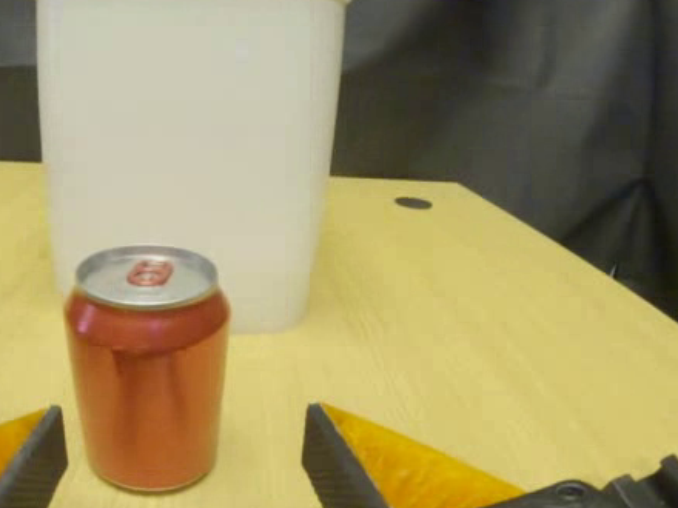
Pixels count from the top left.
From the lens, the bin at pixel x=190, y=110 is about 265 mm away.
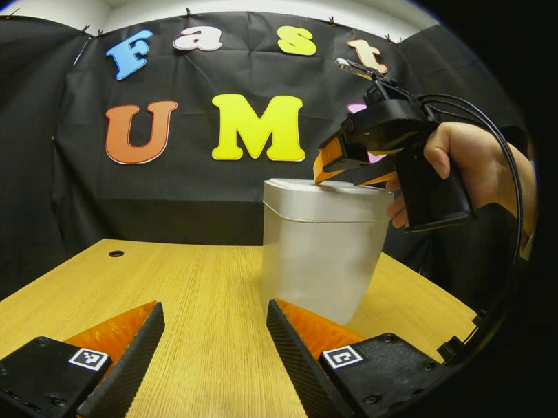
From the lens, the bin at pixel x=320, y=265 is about 298 mm away.
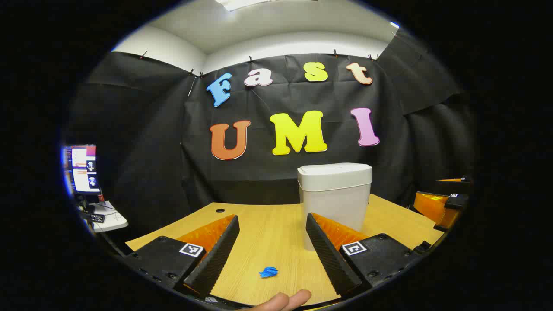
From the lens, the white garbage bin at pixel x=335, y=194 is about 272 mm away.
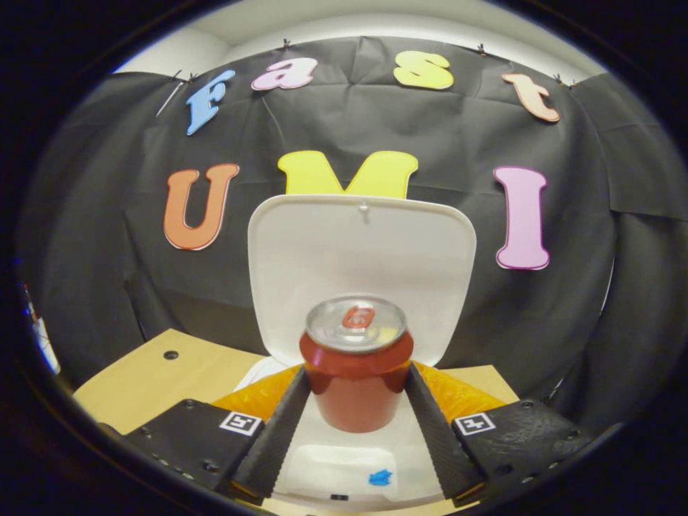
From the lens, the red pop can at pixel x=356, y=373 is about 96 mm away.
